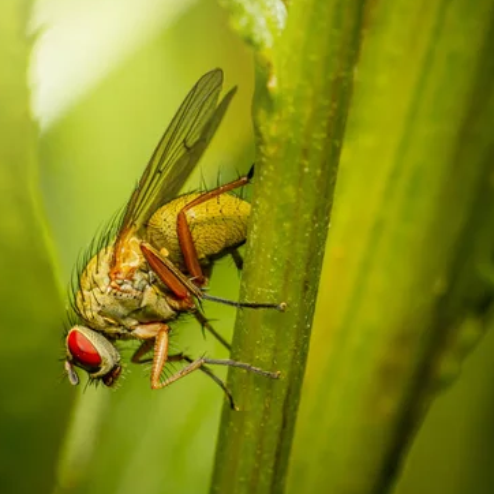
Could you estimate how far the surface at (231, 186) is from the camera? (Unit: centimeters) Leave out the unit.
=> 5
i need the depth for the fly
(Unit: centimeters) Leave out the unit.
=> 5
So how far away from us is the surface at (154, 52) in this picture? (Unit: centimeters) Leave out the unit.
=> 5
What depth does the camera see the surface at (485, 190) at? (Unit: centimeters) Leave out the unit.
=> 4
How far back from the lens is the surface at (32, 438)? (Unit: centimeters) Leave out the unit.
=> 5
